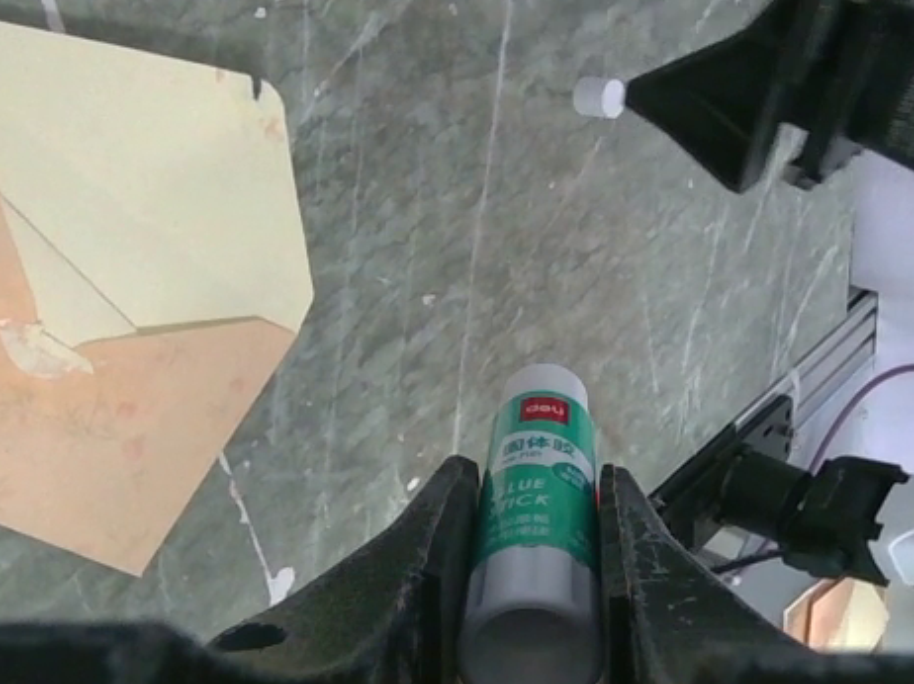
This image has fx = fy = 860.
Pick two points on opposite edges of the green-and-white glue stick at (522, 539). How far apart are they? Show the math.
Actual size ≈ 1.4 cm
Edge pixels: (477, 539), (596, 539)
Size in the image = 596 − 477 = 119 px
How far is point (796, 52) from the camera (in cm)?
32.4
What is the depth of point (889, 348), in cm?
89.5
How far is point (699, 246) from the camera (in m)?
0.59
